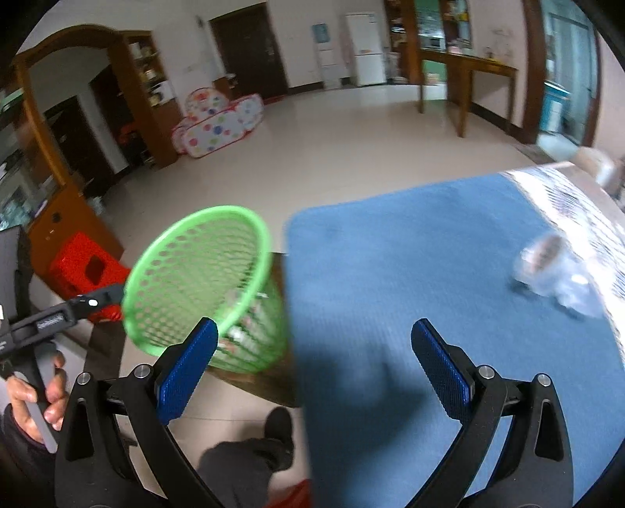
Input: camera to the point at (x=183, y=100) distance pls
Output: Approx. 277 centimetres.
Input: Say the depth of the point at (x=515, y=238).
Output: Approx. 20 centimetres.
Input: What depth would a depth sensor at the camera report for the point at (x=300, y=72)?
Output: Approx. 347 centimetres.
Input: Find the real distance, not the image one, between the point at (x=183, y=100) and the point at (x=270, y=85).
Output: Approx. 160 centimetres.
